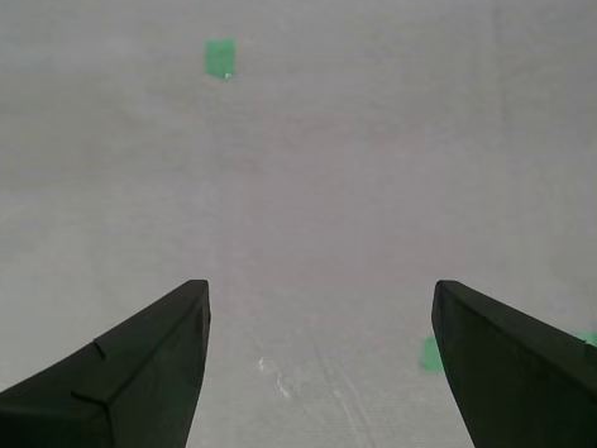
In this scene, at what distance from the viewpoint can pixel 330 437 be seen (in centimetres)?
27.2

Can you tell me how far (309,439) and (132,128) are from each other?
21.2 cm

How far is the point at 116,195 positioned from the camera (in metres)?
0.30

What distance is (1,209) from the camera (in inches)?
11.71

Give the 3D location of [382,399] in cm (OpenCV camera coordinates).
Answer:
(4.6, 9.6, 27.5)

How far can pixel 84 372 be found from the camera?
0.207 ft

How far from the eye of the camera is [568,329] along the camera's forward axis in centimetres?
28.0

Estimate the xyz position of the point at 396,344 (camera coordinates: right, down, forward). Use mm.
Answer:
(54, 67, 280)

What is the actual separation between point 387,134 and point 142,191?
0.15m

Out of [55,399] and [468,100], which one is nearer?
[55,399]

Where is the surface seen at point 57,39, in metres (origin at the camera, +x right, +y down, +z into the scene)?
(-0.160, -0.122, 0.317)

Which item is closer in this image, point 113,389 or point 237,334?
point 113,389

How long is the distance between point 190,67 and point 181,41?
0.066 ft

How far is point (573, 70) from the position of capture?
30.5cm

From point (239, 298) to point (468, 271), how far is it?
13.1 cm

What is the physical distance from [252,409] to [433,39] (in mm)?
246

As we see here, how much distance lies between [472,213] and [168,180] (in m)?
0.18

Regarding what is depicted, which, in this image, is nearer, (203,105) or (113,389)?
(113,389)

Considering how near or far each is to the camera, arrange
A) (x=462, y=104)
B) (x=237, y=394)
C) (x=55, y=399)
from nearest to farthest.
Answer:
1. (x=55, y=399)
2. (x=237, y=394)
3. (x=462, y=104)

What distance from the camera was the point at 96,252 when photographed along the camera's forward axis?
29.2 centimetres

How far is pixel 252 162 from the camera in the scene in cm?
30.0

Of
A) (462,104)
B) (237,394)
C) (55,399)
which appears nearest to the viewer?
(55,399)

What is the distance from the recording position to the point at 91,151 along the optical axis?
0.30 meters
